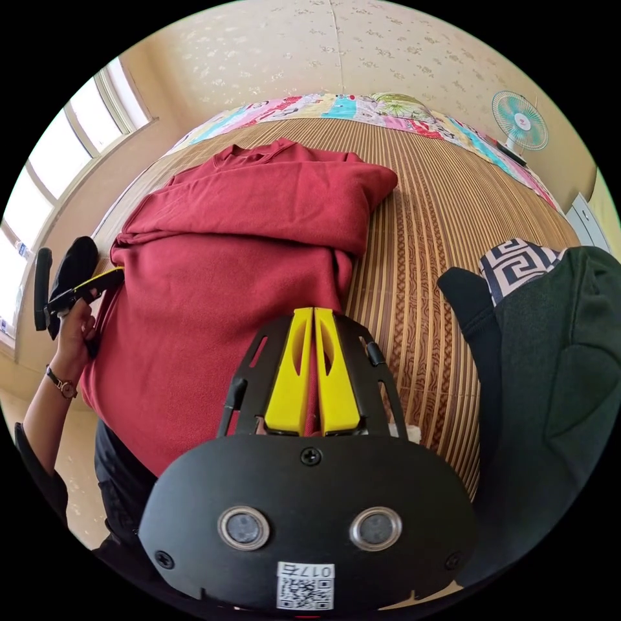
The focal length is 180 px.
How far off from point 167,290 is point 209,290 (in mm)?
77

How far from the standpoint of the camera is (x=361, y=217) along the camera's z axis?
0.185 metres

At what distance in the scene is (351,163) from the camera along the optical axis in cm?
20.3

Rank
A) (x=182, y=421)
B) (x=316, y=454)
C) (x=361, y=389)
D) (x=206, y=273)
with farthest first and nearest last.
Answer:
(x=206, y=273) → (x=182, y=421) → (x=361, y=389) → (x=316, y=454)

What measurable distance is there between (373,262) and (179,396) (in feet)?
0.888

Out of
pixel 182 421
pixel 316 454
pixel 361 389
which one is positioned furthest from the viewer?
pixel 182 421

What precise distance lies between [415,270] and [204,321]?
0.827 feet

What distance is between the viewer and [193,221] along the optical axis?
217 mm

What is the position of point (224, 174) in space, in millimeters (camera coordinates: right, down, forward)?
(-158, -255, 245)

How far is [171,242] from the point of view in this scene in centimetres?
23.4

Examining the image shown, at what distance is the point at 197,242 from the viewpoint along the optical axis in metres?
0.222

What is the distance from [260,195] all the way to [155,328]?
0.747ft

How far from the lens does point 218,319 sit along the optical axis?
176mm

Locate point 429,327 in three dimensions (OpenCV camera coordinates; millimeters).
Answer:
(126, 12, 168)

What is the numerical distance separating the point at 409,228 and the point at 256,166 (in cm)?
26.7

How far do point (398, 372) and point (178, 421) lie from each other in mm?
235

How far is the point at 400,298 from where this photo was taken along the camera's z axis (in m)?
0.185

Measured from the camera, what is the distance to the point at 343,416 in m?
0.061

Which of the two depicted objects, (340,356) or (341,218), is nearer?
(340,356)

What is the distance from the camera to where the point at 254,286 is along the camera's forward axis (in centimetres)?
18.7

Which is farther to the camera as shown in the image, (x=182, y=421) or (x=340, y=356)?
(x=182, y=421)

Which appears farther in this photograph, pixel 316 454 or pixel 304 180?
pixel 304 180

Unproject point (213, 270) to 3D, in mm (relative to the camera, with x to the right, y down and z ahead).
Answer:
(-121, -56, 200)
